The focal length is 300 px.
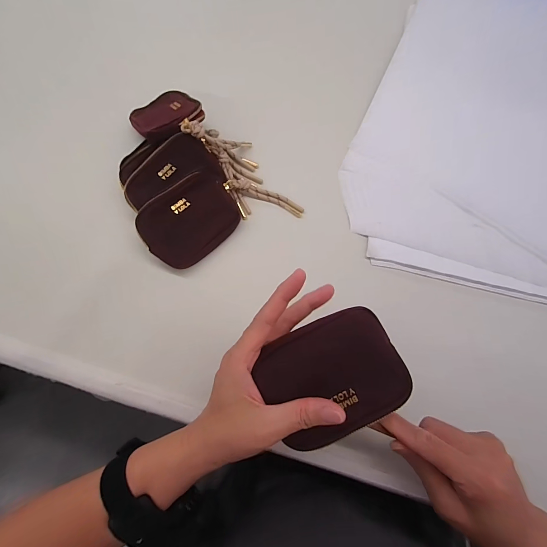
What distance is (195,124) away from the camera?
362mm

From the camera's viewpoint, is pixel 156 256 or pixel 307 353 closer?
pixel 307 353

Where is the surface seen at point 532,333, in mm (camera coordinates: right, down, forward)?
(358, 83, 409)

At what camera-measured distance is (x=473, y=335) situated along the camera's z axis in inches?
15.64

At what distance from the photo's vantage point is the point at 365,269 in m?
0.368

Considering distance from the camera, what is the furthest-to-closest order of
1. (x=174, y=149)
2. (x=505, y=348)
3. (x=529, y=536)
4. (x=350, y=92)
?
(x=350, y=92)
(x=505, y=348)
(x=174, y=149)
(x=529, y=536)

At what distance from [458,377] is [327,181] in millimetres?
339

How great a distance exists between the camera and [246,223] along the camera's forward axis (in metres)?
0.388

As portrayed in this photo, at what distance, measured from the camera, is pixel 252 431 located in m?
0.214

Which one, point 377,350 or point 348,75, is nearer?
point 377,350

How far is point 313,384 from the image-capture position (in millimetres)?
230

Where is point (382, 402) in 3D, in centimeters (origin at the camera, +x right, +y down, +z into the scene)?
(8.3, 9.8, 22.6)

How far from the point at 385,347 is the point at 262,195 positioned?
25.0 cm

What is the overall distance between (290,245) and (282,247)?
10 millimetres

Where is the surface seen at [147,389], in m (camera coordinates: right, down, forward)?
(-0.137, 0.126, 0.321)

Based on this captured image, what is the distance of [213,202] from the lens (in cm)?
37.1

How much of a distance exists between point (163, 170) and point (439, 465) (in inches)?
15.99

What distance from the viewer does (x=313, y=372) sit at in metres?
0.232

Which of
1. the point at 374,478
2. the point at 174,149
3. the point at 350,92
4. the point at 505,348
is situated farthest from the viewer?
the point at 350,92

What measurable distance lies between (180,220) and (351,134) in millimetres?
278

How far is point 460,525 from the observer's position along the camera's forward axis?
0.742 feet

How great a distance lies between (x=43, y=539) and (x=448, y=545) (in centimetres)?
35.4
